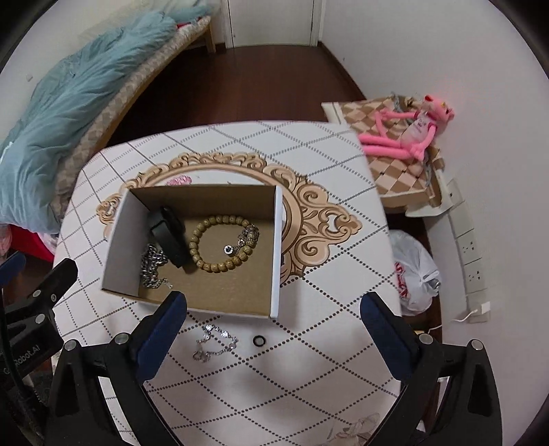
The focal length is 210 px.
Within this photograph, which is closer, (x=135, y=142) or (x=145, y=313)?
(x=145, y=313)

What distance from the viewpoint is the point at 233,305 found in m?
0.22

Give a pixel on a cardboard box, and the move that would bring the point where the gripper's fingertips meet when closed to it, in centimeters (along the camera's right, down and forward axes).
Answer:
[278,247], offset (0.3, -2.5, 4.3)

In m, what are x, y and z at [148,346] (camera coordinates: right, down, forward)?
(-0.048, 0.044, 0.064)

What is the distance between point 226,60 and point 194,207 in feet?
6.15

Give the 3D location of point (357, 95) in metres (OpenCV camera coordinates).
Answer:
(0.541, -0.880, 1.060)

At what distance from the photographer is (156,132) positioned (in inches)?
38.54

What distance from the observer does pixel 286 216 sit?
0.26 meters

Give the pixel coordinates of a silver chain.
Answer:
[152, 268]

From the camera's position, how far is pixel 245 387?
185mm

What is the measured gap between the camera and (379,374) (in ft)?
0.61

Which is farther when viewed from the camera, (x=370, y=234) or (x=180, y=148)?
(x=180, y=148)

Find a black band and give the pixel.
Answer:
(170, 236)

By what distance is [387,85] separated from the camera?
2.376ft

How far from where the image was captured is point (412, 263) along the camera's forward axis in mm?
525

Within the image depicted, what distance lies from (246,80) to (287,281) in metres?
1.47

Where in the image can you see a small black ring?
[259,340]

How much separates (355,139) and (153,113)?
1343mm

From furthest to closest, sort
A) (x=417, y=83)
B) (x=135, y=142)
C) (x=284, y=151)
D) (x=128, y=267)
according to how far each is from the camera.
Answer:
(x=417, y=83) > (x=135, y=142) > (x=284, y=151) > (x=128, y=267)

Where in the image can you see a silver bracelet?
(214, 343)

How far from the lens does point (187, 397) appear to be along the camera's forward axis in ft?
0.58

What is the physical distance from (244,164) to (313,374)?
0.29 m

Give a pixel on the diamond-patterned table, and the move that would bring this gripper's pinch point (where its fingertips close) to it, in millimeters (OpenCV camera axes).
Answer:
[343, 158], offset (108, -153, 171)
